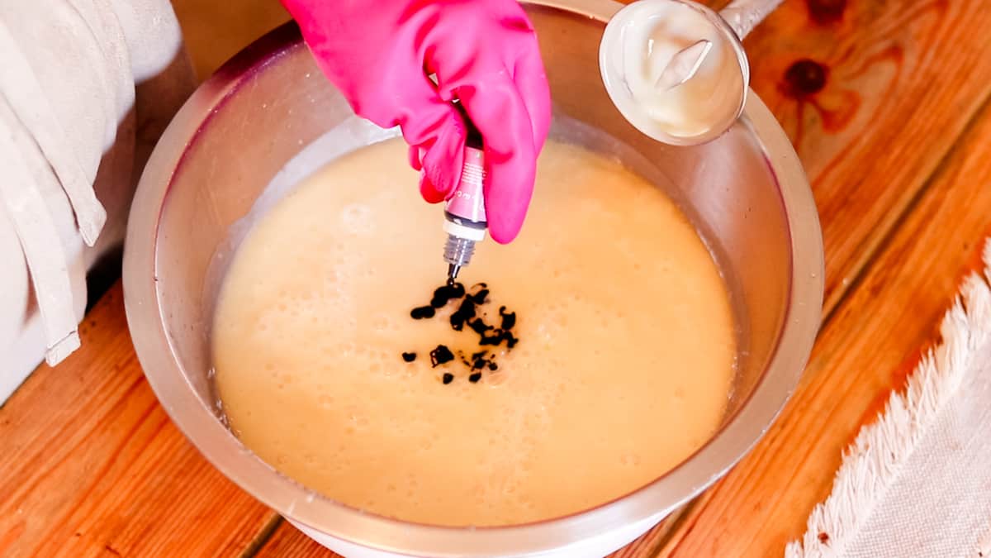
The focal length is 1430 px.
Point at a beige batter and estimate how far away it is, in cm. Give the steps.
Position in the image: (542, 398)
Opposite edges: (213, 339), (732, 346)
Size in pixels = √((732 − 213)² + (346 − 339)²) = 519 px
True size ≈ 29.0 cm
Distance from the camera = focal length × true size ÷ size in pixels = 1430 × 29.0 ÷ 519 = 79.9 cm
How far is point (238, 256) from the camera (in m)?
0.835
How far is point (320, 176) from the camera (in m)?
0.871
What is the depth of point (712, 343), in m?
0.808
